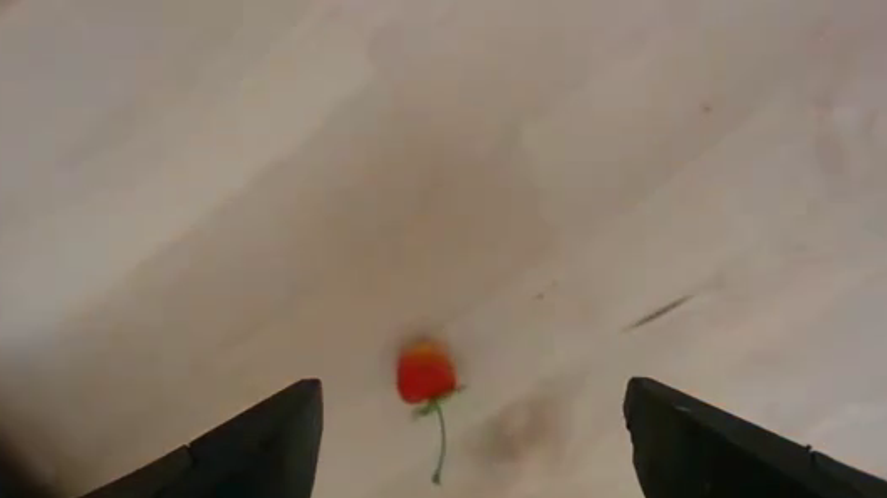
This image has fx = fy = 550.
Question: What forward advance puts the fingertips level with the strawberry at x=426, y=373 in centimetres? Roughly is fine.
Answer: About 10 centimeters.

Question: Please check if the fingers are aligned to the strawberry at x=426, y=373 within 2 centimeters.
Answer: No.

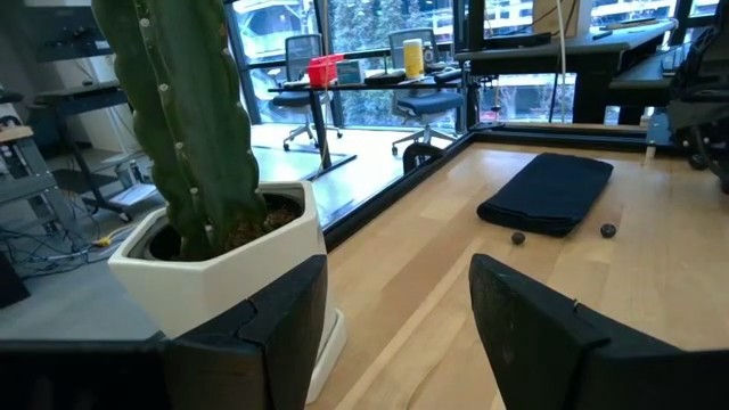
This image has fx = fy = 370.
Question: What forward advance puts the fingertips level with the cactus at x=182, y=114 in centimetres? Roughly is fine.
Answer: About 12 centimeters.

